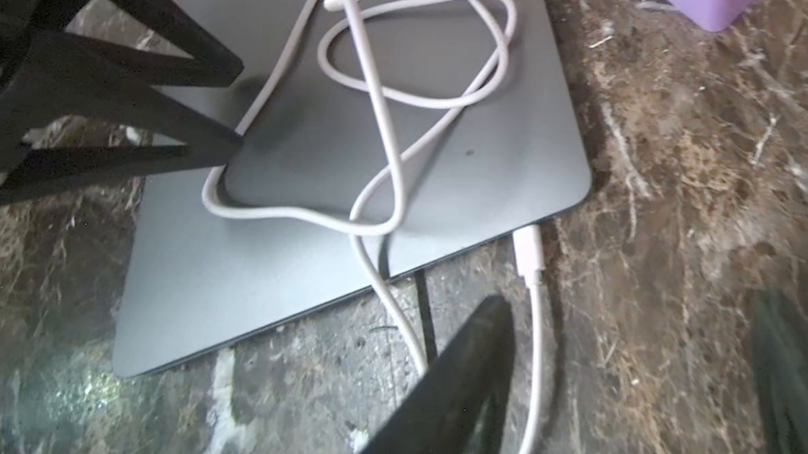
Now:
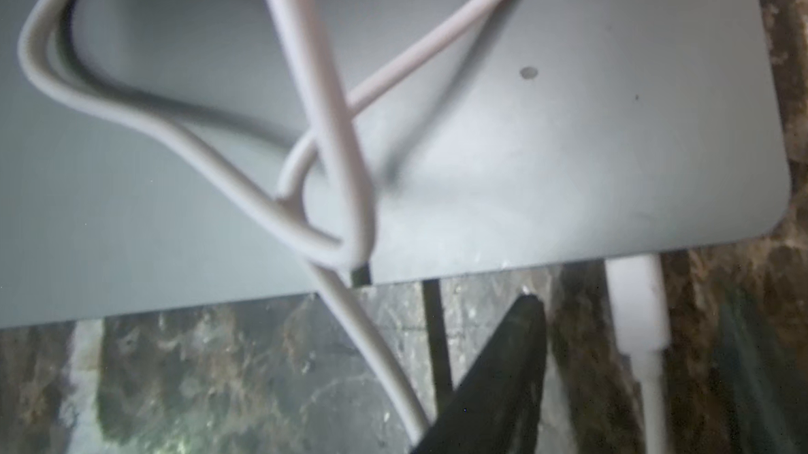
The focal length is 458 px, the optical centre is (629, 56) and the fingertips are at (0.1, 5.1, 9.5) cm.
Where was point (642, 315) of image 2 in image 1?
[529, 254]
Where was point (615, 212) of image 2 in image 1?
[514, 207]
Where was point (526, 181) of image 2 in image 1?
[471, 203]
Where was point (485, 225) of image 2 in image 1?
[451, 229]
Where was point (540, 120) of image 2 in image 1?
[475, 173]
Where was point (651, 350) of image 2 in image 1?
[534, 270]
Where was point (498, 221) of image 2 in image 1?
[458, 226]
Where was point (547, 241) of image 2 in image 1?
[484, 230]
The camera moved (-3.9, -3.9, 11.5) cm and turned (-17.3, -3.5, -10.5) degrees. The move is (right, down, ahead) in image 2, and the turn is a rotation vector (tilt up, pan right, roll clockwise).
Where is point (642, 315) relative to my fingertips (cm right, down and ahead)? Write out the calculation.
Same point in image 1: (529, 254)
Lens distortion: small
With the camera's turn undone = (529, 254) rotated by (17.3, 3.5, 10.5) degrees = (545, 87)
Disparity in y = 87 − 315 = -228 px
Pixels from centre = 87 − 56 = 31 px
Depth = (focal length × move down − pixels from centre × move ahead) / disparity = (458 × (-3.9) − 31 × 11.5) / (-228) = (-1786.2 − 356.5) / (-228) = -2142.7 / (-228) = 9.4 cm
Right of the camera ≈ 0.2 cm
Down from the camera ≈ 5.0 cm
Offset = (right, down, depth) − fingertips = (0.2, 5.0, 9.4) − (0.1, 5.1, 9.5) = (0.1, -0.1, -0.1) cm
Between the fingers? yes
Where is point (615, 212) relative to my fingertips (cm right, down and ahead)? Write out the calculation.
Same point in image 1: (514, 207)
Lens distortion: small
With the camera's turn undone = (514, 207) rotated by (17.3, 3.5, 10.5) degrees = (536, 44)
Disparity in y = 44 − 212 = -168 px
Pixels from centre = 44 − 56 = -12 px
Depth = (focal length × move down − pixels from centre × move ahead) / disparity = (458 × (-3.9) − (-12) × 11.5) / (-168) = (-1786.2 − (-138)) / (-168) = -1648.2 / (-168) = 9.8 cm
Right of the camera ≈ -0.3 cm
Down from the camera ≈ 3.1 cm
Offset = (right, down, depth) − fingertips = (-0.3, 3.1, 9.8) − (0.1, 5.1, 9.5) = (-0.4, -2.0, 0.3) cm
Between the fingers? maybe
